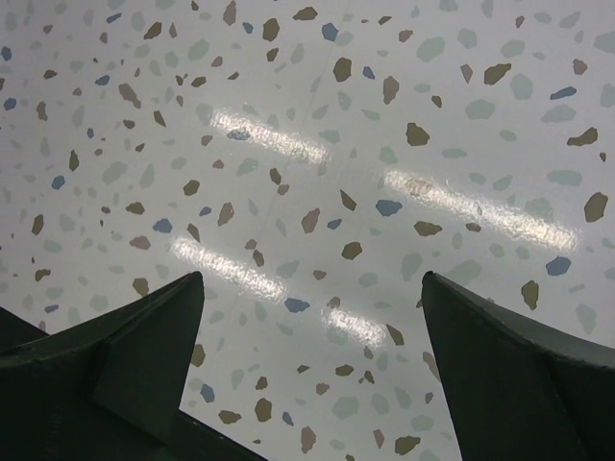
Q1. Which lies at a shorter distance from the camera: the point at (395, 412) or the point at (178, 187)? Tell me briefly.
A1. Going with the point at (395, 412).

Q2. How far does the camera sit from the point at (44, 327)? Answer in a sentence.
A2. That's 34.9 cm.

Q3. Along the viewing direction, how far away is the point at (67, 149)? Tell me briefly.
A3. Around 34.9 cm.

Q4. What distance separates the point at (318, 187) from the camera? Tell me briefly.
A4. Estimated at 29.3 cm.

Q5. Tell me if the point at (536, 418) is beyond 10 cm from the camera. (yes/no)
A5. no

Q6. Taking 10 cm as the threshold, is the point at (402, 426) beyond it from the camera? (yes/no)
A6. yes

